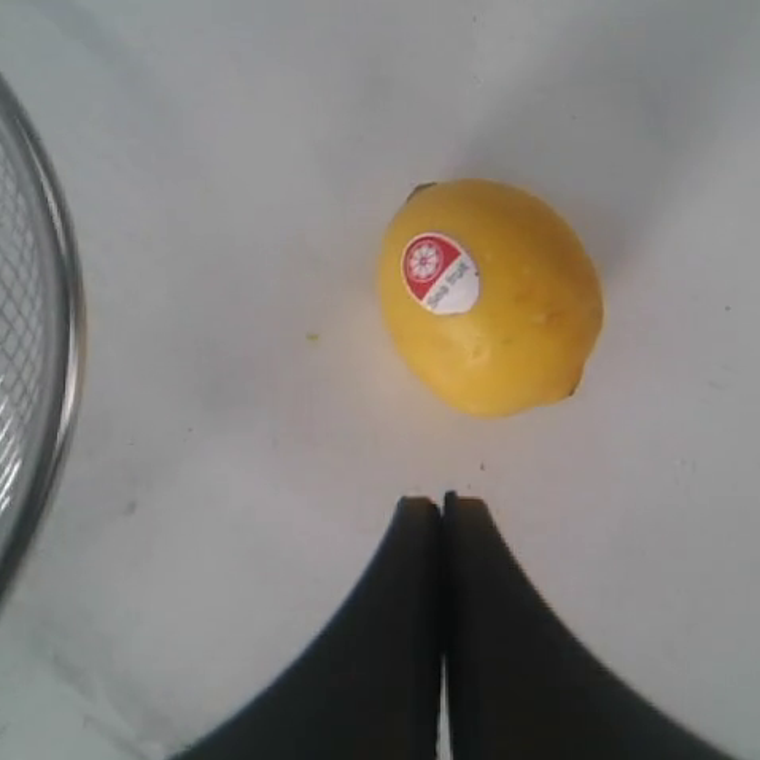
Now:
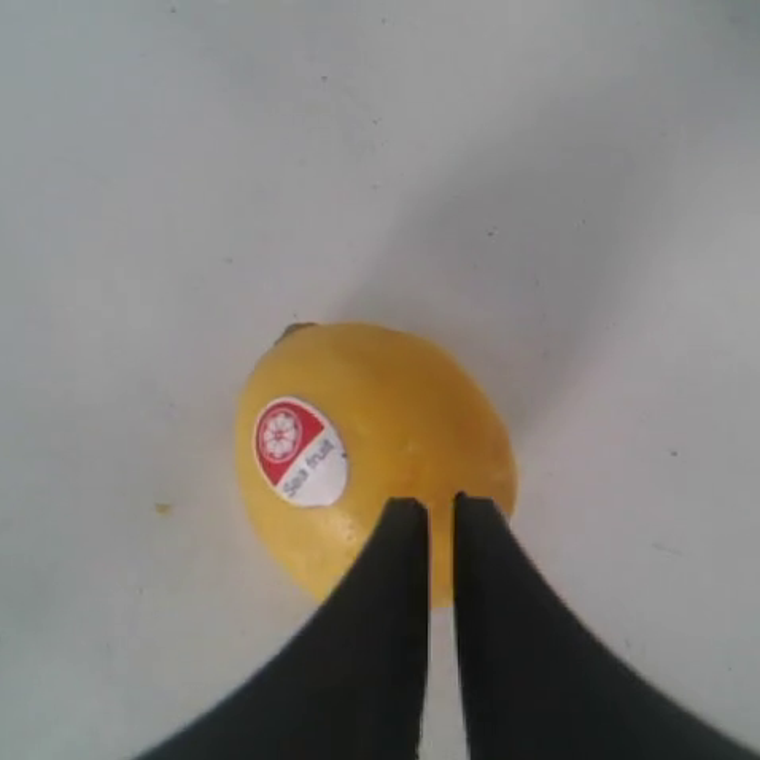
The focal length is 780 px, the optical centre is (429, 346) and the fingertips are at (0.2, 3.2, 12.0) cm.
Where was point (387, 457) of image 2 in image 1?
[508, 277]
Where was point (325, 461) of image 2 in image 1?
[461, 279]
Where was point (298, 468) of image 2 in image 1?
[440, 285]
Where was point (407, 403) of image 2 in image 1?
[524, 236]
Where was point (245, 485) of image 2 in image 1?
[389, 308]
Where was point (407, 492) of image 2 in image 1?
[524, 303]
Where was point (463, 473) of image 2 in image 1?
[565, 295]
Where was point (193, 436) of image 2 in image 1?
[332, 282]
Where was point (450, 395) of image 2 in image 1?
[556, 234]
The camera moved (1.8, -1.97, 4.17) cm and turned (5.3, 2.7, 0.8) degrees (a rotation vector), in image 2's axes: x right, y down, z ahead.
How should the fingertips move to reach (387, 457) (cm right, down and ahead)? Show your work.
Match in image 1: (508, 277)
Lens distortion: small
Corrected for the turn = (508, 277) rotated by (-5.3, -2.7, -0.8) degrees = (470, 349)
Parallax in y = 349 - 457 = -108 px
Pixels from centre = 349 - 346 = 3 px
Depth = (focal length * move down - pixels from centre * move ahead) / parallax = (780 * (-1.97) - 3 * 4.17) / (-108) = (-1536.6 - 12.51) / (-108) = -1549.11 / (-108) = 14.3 cm
Right of the camera = (x - centre x) * depth / focal length = (387 - 429) * 14.3 / 780 = -0.8 cm
Down from the camera = (y - centre y) * depth / focal length = (457 - 346) * 14.3 / 780 = 2.0 cm
From the fingertips = (right, down, depth) - fingertips = (-0.8, 2.0, 14.3) - (0.2, 3.2, 12.0) = (-1.0, -1.2, 2.3) cm
If I closed now, would that point be between the fingertips? no
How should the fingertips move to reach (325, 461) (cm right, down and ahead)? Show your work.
Match in image 1: (461, 279)
Lens distortion: small
Corrected for the turn = (461, 279) rotated by (-5.3, -2.7, -0.8) degrees = (424, 351)
Parallax in y = 351 - 461 = -110 px
Pixels from centre = 351 - 346 = 5 px
Depth = (focal length * move down - pixels from centre * move ahead) / parallax = (780 * (-1.97) - 5 * 4.17) / (-110) = (-1536.6 - 20.85) / (-110) = -1557.45 / (-110) = 14.2 cm
Right of the camera = (x - centre x) * depth / focal length = (325 - 429) * 14.2 / 780 = -1.9 cm
Down from the camera = (y - centre y) * depth / focal length = (461 - 346) * 14.2 / 780 = 2.1 cm
From the fingertips = (right, down, depth) - fingertips = (-1.9, 2.1, 14.2) - (0.2, 3.2, 12.0) = (-2.1, -1.1, 2.2) cm
If I closed now, would that point be between the fingertips? no
